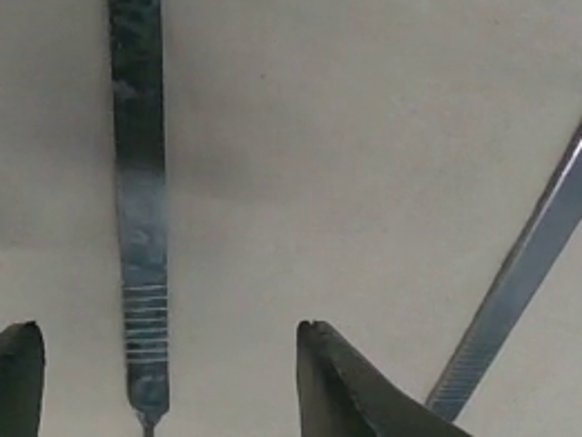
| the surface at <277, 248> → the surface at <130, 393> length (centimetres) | 4.9 |
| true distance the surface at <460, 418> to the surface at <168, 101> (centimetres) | 11.8 |
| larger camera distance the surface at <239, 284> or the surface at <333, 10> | surface at <239, 284> |
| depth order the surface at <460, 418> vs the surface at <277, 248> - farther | surface at <460, 418> |
